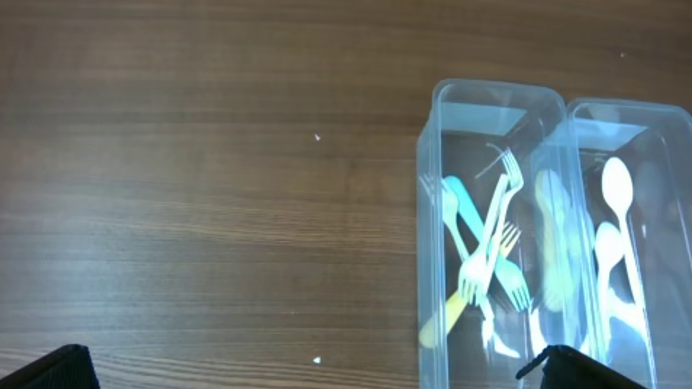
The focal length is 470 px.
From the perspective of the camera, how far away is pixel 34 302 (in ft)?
1.448

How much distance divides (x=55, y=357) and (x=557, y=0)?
712mm

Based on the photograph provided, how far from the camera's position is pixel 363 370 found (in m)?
0.459

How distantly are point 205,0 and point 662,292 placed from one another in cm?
62.5

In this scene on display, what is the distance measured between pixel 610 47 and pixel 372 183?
37.3 cm

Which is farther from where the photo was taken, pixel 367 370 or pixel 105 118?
pixel 105 118

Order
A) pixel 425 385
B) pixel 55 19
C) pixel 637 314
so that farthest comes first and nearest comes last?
pixel 55 19, pixel 637 314, pixel 425 385

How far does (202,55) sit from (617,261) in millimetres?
524

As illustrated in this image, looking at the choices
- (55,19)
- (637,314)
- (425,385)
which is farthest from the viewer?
(55,19)

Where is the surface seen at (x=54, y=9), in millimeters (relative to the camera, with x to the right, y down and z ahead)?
(-353, -224, 551)

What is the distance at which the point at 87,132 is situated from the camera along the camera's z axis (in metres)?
0.505

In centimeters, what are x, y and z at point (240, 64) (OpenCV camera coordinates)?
(-12.6, -15.4, 55.5)

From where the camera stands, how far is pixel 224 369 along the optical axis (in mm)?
443

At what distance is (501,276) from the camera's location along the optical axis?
50.5 cm

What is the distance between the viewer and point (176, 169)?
0.504 metres

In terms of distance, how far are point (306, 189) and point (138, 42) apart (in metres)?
0.271

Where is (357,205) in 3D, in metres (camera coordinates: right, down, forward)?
(0.012, 0.012, 0.514)

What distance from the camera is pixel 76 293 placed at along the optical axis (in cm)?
44.9

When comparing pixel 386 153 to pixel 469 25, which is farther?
pixel 469 25

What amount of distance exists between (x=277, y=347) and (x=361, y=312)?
0.297 feet

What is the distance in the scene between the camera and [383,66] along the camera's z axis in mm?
577

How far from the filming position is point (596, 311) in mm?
464
